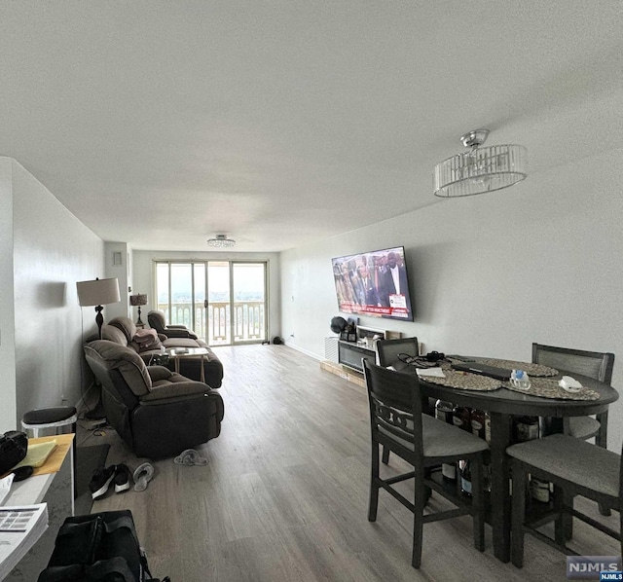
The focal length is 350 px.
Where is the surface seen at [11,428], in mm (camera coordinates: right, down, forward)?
(-2050, 940, 2379)

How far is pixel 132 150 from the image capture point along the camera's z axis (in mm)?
2256

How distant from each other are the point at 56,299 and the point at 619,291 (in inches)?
182

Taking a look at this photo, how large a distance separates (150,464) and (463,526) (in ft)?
7.48

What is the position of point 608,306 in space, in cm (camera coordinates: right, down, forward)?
(207, 10, 242)

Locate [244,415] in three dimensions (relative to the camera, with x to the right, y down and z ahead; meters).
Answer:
(-0.74, 1.38, 3.87)

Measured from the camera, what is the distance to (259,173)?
274cm

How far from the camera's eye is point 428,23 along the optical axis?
121cm

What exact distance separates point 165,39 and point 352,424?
3358 millimetres

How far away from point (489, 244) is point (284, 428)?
2651mm

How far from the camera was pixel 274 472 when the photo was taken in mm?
2641

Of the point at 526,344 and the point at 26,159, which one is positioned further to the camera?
the point at 526,344

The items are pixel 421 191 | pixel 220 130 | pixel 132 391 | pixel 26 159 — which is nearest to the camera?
pixel 220 130

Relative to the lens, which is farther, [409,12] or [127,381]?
[127,381]

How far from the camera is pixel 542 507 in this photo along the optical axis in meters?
1.88

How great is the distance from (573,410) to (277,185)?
2.55 m

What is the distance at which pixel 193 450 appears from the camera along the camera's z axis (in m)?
2.93

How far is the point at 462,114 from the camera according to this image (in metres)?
1.84

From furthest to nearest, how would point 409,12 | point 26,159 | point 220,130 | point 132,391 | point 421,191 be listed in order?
point 421,191
point 132,391
point 26,159
point 220,130
point 409,12

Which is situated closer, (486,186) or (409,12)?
(409,12)

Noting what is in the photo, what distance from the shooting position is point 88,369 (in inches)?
184

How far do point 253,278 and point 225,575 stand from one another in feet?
24.7

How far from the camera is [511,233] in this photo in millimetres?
3057
